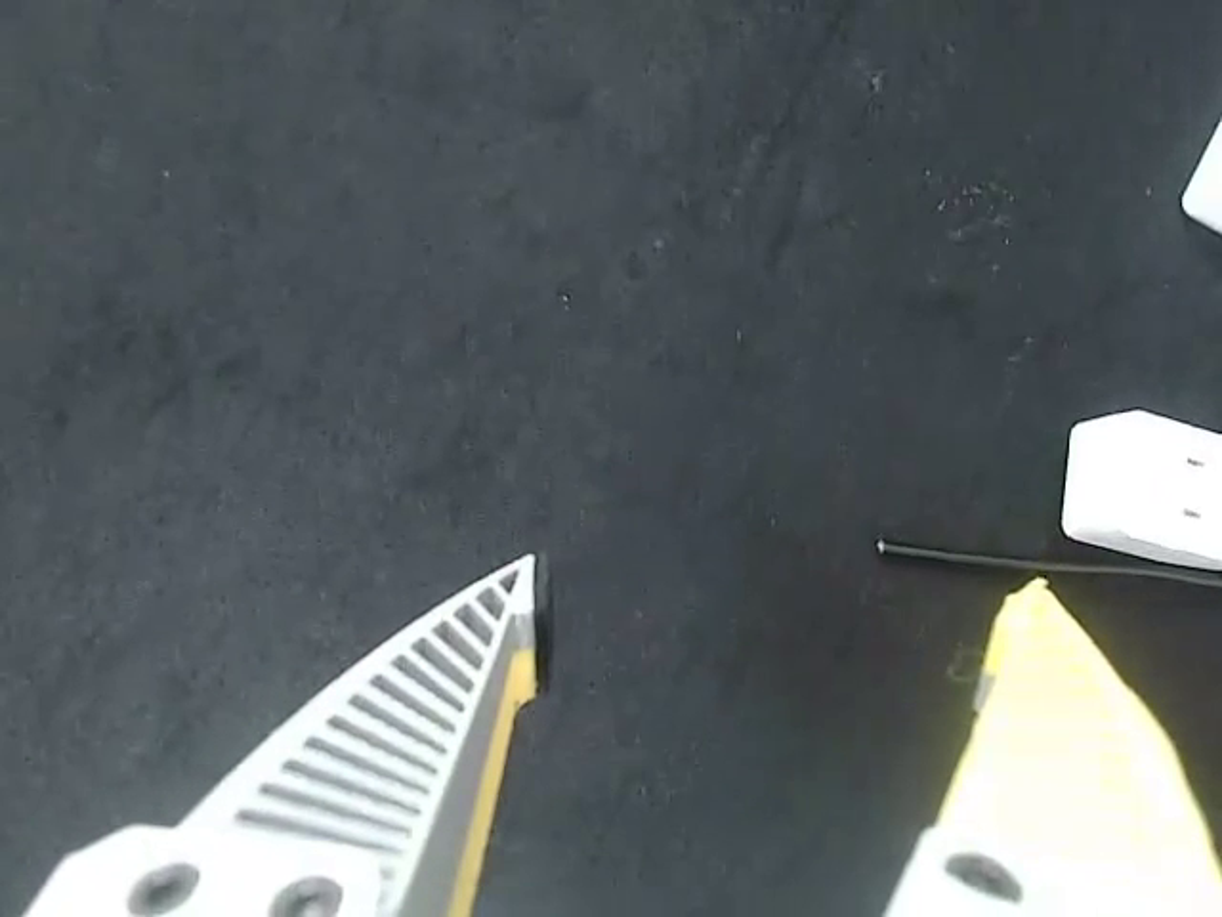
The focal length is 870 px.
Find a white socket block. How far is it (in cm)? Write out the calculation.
Pixel: (1142, 472)
Edges: (1139, 556), (1154, 415)
Size in pixels = sqrt((1154 - 1139)^2 + (556 - 415)^2) = 142 px
Real size ≈ 3.3 cm
Depth = focal length * real size / size in pixels = 870 * 3.3 / 142 = 20.2 cm
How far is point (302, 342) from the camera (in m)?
0.22
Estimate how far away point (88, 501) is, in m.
0.22
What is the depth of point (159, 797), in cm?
21.1
